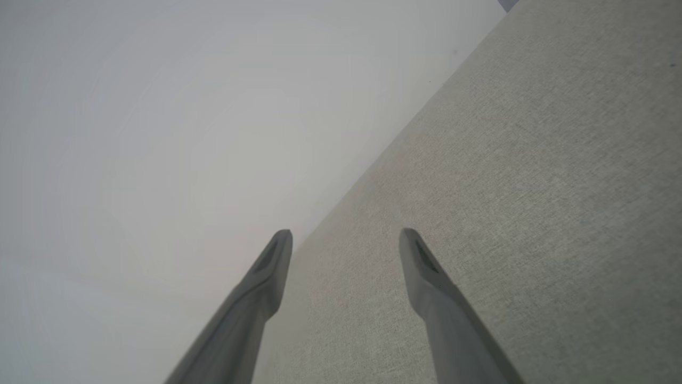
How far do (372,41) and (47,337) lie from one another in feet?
3.93

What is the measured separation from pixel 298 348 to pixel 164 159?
52.9 centimetres

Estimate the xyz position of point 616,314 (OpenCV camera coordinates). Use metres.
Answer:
(0.130, 0.058, 0.117)

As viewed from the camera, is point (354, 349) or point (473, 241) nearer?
point (473, 241)

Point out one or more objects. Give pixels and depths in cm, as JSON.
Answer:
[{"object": "tabletop", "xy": [533, 186], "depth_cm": 17.6}, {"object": "wall", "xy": [160, 133], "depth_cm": 57.9}]

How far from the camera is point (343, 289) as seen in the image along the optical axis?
311 mm

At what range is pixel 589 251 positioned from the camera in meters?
0.14

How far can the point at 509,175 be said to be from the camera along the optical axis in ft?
0.64

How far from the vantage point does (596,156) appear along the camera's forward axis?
15.1cm

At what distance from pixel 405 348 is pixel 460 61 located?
0.52 meters

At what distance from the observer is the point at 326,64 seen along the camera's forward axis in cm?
51.3

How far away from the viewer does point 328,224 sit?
18.19 inches

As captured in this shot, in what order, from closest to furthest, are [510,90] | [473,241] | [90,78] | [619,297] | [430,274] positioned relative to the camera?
[430,274]
[619,297]
[473,241]
[510,90]
[90,78]

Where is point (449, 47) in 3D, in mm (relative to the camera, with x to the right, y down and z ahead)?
(210, -276, 500)

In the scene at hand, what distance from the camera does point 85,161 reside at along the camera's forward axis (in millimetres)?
599

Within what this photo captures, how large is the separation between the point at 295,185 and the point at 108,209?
1.598 feet

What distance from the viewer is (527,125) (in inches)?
7.98

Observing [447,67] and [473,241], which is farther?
[447,67]
